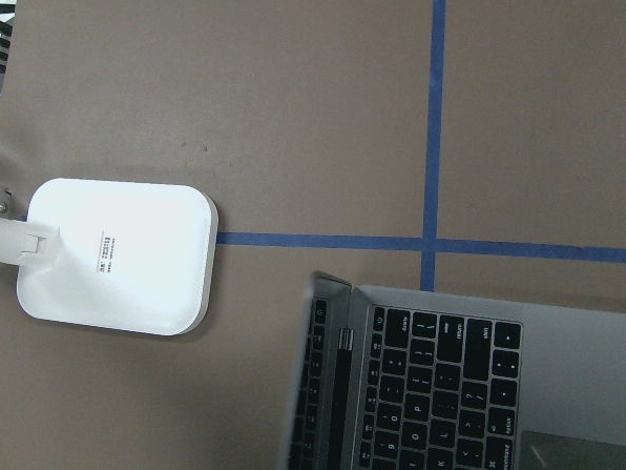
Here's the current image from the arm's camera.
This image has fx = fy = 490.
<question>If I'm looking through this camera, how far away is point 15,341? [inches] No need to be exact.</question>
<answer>17 inches</answer>
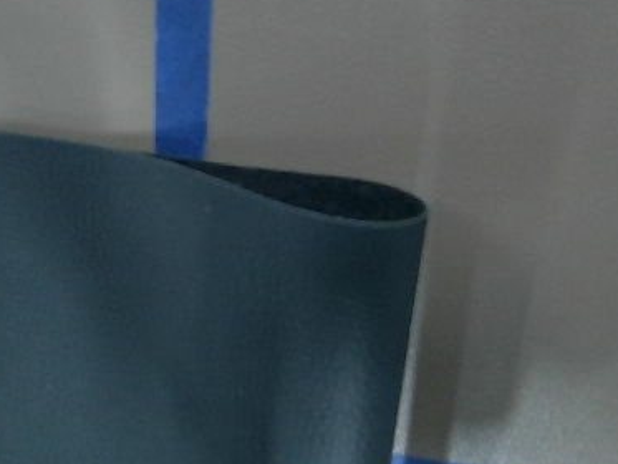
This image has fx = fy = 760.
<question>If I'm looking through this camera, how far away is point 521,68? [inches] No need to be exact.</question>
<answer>5 inches</answer>
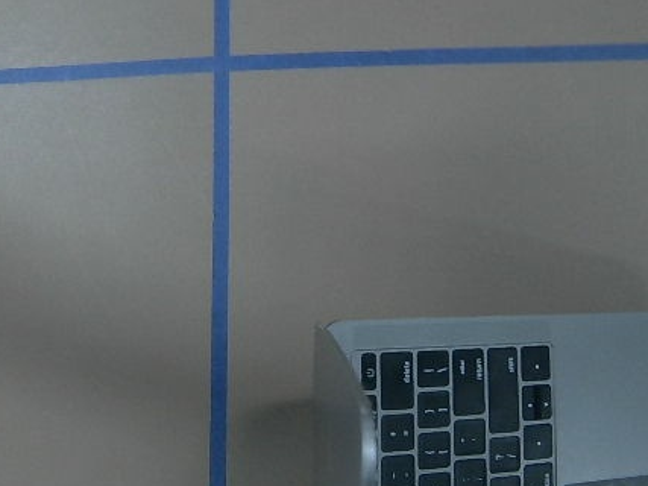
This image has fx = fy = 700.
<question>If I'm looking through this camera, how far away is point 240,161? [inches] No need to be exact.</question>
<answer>17 inches</answer>
